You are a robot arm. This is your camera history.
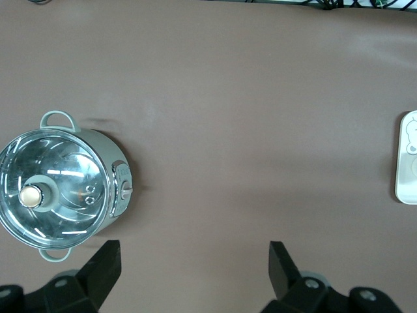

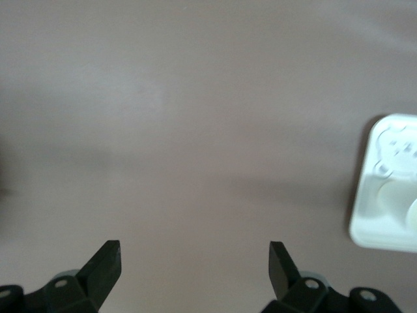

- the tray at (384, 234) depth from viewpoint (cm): 42.7
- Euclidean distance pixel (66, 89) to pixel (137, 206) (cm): 22.2
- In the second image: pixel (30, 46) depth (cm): 39.4
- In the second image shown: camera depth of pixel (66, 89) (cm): 40.5
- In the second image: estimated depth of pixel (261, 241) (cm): 44.1
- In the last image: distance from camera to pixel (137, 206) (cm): 43.7
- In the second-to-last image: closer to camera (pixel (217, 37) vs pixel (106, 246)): pixel (106, 246)
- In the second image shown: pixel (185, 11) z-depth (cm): 37.9
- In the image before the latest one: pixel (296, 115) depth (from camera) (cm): 59.8
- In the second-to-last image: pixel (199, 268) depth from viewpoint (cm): 63.5
